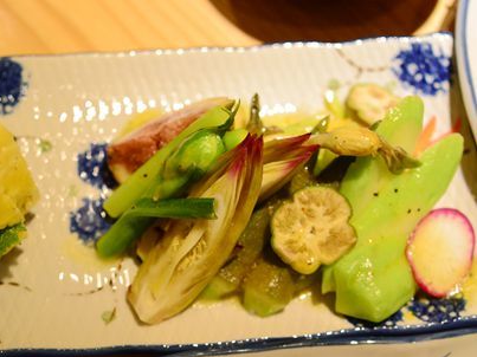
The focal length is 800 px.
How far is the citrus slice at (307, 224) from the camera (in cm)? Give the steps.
Edges: (310, 185), (310, 274)
Real size ≈ 4.0 cm
Size in the image = 274 - 185 = 89 px
Distance = focal length × real size / size in the image = 800 × 4.0 / 89 = 36.0 cm
